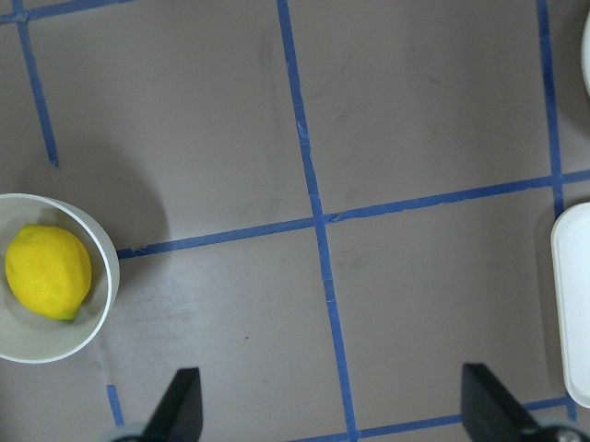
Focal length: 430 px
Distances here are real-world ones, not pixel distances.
[request] distance between point x=507, y=55 and point x=383, y=172?
[reply] 158 mm
[request] Compare the depth of the lemon and point x=393, y=364. Which is farther?
[reply] point x=393, y=364
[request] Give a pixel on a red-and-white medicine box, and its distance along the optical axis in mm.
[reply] I can't find the red-and-white medicine box in this picture.
[request] I'd like the distance from the camera to the bowl at x=55, y=348.
[reply] 388 mm
